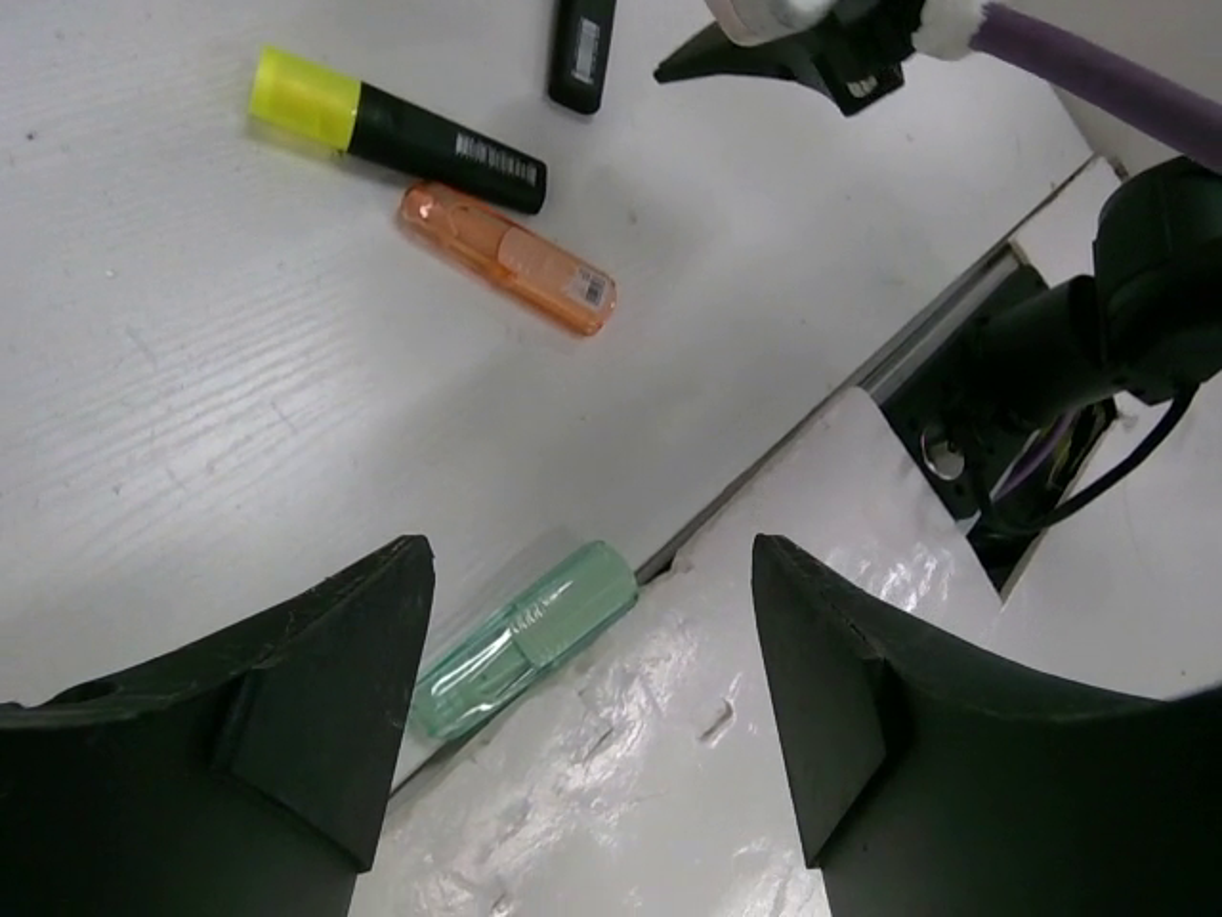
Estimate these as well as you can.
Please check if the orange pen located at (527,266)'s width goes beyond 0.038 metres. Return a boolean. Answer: false
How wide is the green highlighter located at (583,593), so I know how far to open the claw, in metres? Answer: 0.024
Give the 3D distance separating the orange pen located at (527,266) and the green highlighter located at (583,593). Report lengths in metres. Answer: 0.119
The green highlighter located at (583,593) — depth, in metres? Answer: 0.247
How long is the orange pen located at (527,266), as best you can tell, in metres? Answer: 0.084
